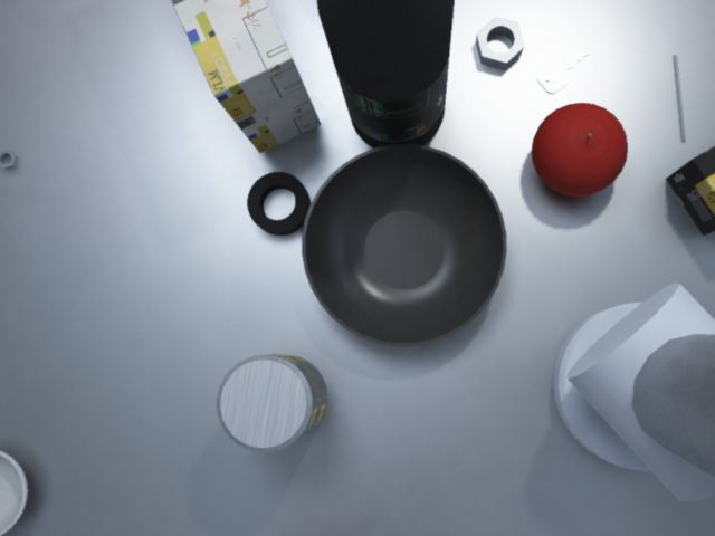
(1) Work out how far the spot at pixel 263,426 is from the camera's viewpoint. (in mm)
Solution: 621 millimeters
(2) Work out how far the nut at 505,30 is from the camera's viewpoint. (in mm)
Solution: 740 millimeters
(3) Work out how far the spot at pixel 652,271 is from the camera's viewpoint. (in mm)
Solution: 718 millimeters
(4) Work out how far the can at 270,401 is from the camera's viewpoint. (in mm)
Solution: 622 millimeters
